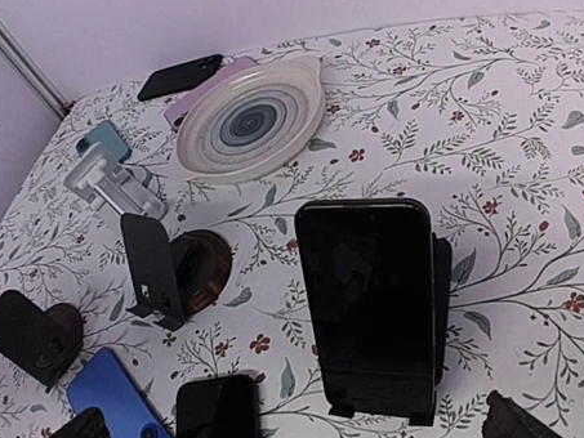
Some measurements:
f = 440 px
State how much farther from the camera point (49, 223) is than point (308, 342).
roughly 24.4 centimetres
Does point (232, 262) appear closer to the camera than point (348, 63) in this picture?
yes
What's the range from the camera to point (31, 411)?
roughly 38.6 centimetres
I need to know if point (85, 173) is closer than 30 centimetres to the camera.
no
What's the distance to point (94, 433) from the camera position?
roughly 8.6 centimetres
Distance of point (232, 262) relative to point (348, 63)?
roughly 28.6 centimetres
